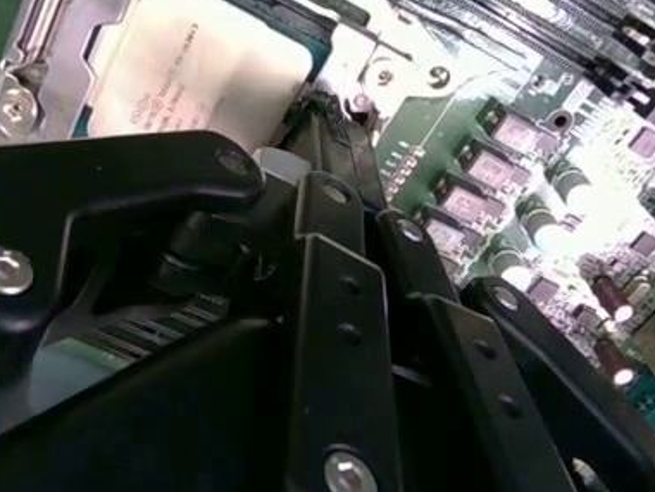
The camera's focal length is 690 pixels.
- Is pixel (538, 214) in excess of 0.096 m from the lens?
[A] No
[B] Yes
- [B]
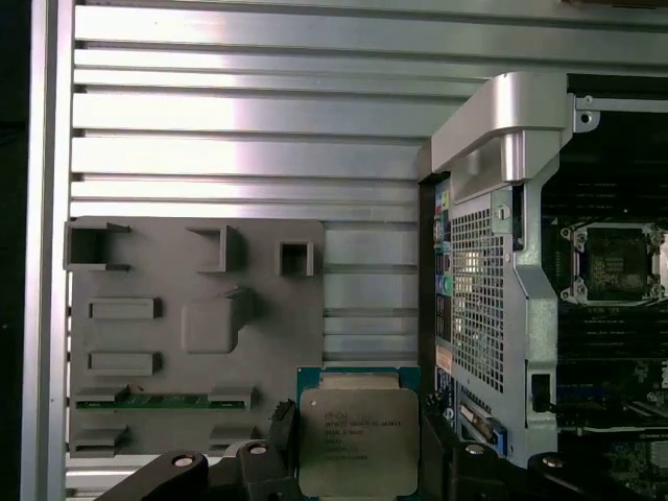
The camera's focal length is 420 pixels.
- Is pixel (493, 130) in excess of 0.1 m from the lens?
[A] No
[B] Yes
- [B]
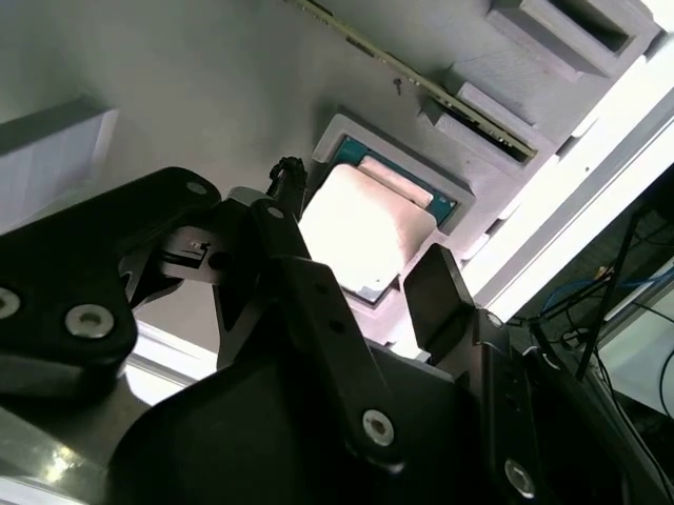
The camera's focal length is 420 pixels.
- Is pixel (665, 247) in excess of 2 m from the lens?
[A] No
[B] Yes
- [A]
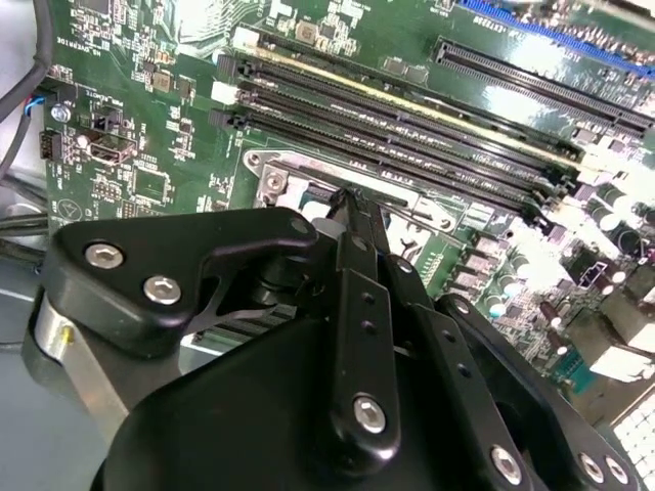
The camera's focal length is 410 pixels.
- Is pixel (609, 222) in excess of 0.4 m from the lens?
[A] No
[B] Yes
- [A]
